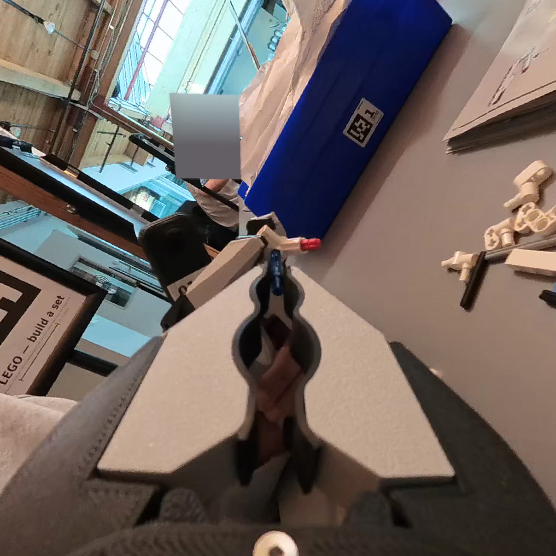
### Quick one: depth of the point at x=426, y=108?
14.1in

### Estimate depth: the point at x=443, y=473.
2.4in

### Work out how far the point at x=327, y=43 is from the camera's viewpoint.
14.8in

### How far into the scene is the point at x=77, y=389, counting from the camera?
116.0in

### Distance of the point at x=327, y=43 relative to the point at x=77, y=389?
128.6in

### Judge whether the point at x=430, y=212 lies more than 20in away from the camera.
no

